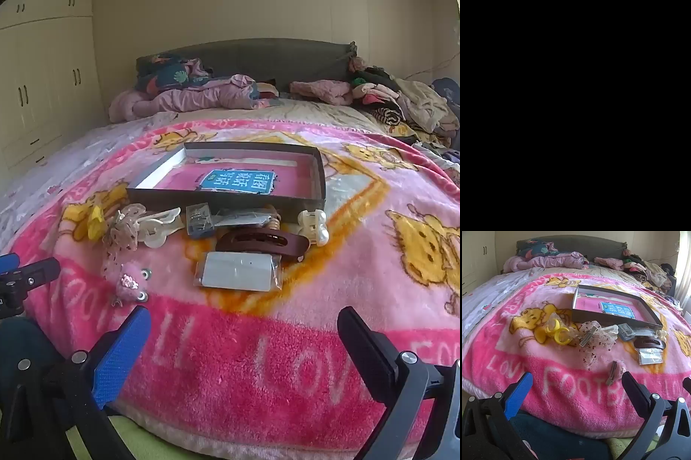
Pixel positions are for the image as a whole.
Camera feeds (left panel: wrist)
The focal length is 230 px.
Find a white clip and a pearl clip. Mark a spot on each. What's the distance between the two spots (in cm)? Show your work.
White clip: pixel (159, 225), depth ≈ 26.8 cm
Pearl clip: pixel (316, 225), depth ≈ 25.6 cm
Difference across the image ≈ 18.7 cm
Depth difference = 26.8 - 25.6 = 1.2 cm
Straight-line distance = √(difference across the image² + depth difference²) = √(18.7² + 1.2²) = 18.7 cm
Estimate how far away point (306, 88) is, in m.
1.39
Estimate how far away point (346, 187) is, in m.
0.37
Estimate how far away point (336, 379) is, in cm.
15.7
